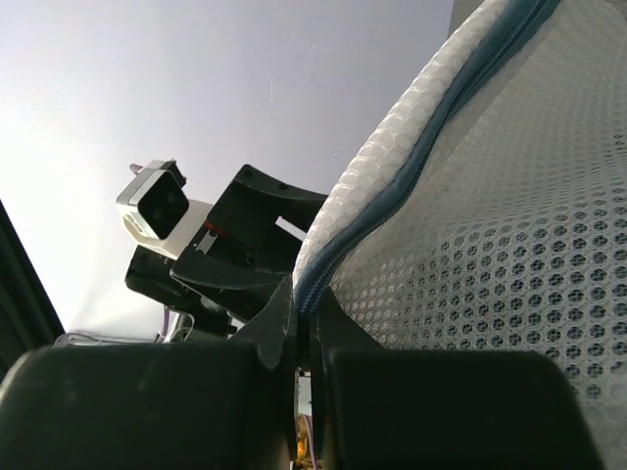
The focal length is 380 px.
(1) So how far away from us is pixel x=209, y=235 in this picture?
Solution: Approximately 30.1 centimetres
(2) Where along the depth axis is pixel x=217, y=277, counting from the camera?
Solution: Approximately 26.2 centimetres
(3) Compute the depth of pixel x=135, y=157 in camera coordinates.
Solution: Approximately 77.9 centimetres
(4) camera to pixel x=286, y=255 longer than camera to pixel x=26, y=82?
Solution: No
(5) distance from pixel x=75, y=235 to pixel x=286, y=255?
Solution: Approximately 81.4 centimetres
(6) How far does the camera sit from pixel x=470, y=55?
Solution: Approximately 11.0 centimetres
